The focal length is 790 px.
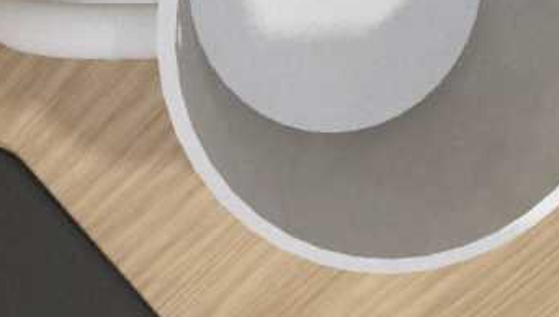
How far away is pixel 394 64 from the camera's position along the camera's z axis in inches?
8.86

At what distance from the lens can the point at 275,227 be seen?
14.5 cm

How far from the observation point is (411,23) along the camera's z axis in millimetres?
222

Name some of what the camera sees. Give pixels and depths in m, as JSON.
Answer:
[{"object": "mug", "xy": [378, 44], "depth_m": 0.223}]

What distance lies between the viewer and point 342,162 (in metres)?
0.204

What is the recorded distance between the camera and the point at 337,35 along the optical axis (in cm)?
22.1

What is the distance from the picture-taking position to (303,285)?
0.817ft
